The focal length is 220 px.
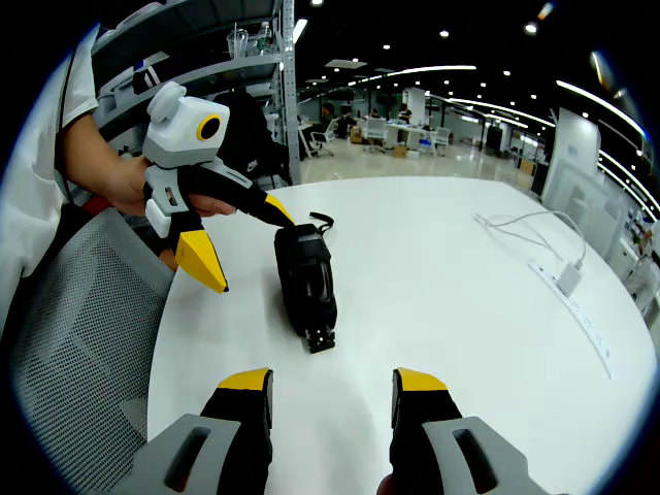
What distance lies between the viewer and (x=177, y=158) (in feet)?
0.445

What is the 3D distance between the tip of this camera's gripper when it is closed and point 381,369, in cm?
6.7

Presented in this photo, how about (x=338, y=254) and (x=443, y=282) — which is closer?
(x=443, y=282)

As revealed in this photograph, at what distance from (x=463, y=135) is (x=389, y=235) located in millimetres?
5877

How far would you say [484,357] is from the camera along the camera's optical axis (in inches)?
6.34

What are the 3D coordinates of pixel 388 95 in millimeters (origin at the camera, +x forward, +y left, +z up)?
(4149, -1393, 4145)

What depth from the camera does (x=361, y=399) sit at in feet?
0.491

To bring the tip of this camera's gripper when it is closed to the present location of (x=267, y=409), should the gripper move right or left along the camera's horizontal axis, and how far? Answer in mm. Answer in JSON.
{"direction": "left", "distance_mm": 30}

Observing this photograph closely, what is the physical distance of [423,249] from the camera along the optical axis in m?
0.305

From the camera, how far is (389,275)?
264 millimetres

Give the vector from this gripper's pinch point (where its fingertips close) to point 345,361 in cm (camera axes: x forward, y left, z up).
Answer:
(5.3, -0.8, -2.6)

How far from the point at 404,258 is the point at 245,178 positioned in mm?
227

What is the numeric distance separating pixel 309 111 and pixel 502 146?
4902 mm

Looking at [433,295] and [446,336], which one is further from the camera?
[433,295]

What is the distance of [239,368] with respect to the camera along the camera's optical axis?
0.174m

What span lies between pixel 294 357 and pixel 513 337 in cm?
23.5

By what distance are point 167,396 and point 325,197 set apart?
455 millimetres

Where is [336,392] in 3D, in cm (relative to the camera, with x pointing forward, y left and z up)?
(15.6, -0.4, -10.6)

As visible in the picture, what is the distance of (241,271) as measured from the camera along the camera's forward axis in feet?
0.929

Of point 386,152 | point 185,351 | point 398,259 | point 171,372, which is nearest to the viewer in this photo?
point 171,372

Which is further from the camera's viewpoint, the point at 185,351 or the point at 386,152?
the point at 386,152

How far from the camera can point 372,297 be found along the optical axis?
23.8 centimetres

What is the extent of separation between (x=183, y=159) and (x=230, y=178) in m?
0.059

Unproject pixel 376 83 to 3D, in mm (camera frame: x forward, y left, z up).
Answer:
(4009, -1112, 4456)

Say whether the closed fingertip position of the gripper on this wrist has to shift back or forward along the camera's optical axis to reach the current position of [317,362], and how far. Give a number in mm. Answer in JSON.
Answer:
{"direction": "forward", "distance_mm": 54}

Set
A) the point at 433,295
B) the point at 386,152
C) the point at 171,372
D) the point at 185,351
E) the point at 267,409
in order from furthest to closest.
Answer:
the point at 386,152, the point at 433,295, the point at 185,351, the point at 171,372, the point at 267,409

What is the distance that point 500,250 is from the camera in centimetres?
29.8
